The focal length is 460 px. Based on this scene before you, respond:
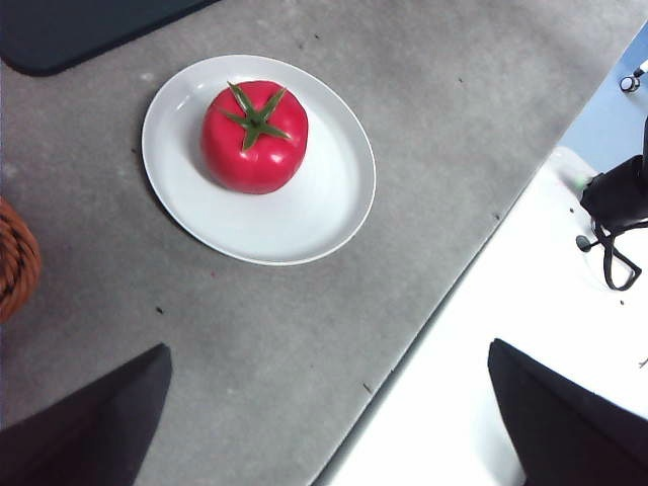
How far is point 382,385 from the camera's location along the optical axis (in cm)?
35.3

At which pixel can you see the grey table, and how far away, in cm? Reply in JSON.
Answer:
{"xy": [305, 335], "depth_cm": 34.5}

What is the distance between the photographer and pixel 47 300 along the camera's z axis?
29.1cm

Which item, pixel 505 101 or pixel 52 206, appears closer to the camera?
pixel 52 206

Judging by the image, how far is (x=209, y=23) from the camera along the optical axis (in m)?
0.41

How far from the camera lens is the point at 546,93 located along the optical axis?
0.56 m

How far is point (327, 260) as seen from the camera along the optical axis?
0.37 meters

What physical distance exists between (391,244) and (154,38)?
0.27 metres

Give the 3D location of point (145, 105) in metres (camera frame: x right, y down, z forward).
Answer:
(-0.147, -0.109, 0.364)

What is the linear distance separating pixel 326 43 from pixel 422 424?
14.27 inches

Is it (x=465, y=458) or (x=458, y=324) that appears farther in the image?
(x=458, y=324)

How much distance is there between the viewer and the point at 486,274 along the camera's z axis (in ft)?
1.40

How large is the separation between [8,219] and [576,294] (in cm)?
46.9

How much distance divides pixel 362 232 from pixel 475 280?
11.5 cm

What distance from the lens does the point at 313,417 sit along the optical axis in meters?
0.33

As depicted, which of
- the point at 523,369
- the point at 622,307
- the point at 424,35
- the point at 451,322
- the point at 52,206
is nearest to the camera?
the point at 523,369

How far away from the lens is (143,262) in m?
0.32

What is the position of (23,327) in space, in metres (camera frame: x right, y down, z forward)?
(-0.187, 0.051, 0.281)
